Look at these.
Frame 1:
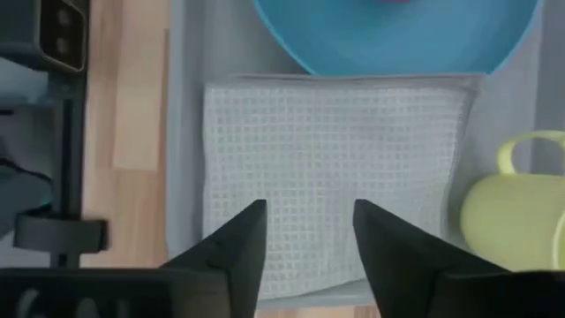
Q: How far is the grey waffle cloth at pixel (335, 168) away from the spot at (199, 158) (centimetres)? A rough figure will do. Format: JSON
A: {"answer_cm": 11}
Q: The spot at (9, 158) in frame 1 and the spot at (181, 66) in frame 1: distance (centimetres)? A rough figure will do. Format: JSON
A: {"answer_cm": 15}
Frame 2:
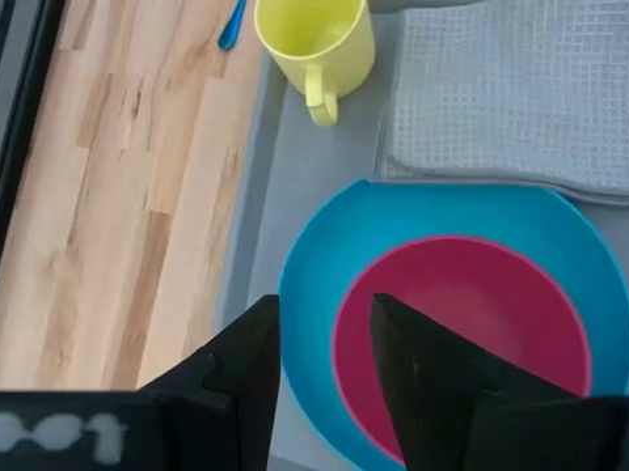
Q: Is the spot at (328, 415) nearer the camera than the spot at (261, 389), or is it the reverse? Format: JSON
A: {"answer": "spot at (261, 389)"}
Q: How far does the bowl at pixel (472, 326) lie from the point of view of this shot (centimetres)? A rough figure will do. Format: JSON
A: {"answer_cm": 31}
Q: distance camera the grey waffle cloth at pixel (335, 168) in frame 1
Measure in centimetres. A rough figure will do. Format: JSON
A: {"answer_cm": 23}
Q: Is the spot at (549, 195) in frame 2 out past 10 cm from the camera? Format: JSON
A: {"answer": true}
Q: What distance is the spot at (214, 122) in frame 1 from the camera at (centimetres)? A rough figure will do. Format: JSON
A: {"answer_cm": 22}
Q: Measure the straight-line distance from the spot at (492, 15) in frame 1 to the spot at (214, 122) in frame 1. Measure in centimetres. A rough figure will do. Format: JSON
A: {"answer_cm": 26}
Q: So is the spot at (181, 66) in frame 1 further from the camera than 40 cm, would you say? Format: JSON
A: {"answer": false}
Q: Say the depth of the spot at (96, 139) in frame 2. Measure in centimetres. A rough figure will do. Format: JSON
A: {"answer_cm": 47}
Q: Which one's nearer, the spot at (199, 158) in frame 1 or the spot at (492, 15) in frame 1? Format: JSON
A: {"answer": "spot at (199, 158) in frame 1"}
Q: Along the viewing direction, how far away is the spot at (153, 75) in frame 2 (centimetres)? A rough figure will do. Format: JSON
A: {"answer_cm": 46}
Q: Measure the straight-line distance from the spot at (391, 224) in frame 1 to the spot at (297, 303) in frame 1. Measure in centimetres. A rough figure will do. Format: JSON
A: {"answer_cm": 17}
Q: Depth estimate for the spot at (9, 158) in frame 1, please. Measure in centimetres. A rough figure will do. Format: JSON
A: {"answer_cm": 21}
